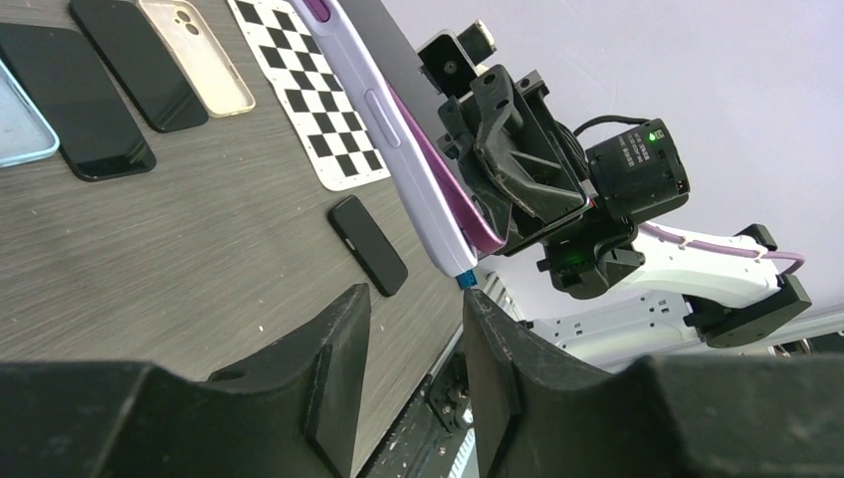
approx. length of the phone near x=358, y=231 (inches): 6.0
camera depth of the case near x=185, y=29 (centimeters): 51.9
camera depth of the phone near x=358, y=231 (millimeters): 618
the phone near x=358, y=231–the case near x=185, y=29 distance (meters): 0.330
